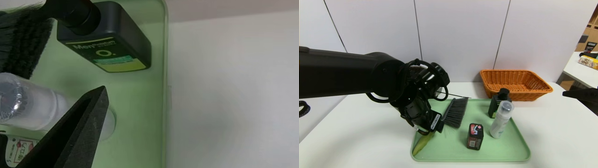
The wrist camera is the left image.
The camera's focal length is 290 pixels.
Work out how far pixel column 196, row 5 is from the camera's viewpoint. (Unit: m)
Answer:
About 0.369 m from the camera.
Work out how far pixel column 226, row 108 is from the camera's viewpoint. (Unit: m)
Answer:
About 0.316 m from the camera.
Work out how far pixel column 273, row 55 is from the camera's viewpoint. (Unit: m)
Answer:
About 0.316 m from the camera.
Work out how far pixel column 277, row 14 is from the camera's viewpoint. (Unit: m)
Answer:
About 0.329 m from the camera.
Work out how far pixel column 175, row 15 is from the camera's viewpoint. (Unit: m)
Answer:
About 0.374 m from the camera.
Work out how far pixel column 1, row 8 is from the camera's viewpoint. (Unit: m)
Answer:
About 0.479 m from the camera.
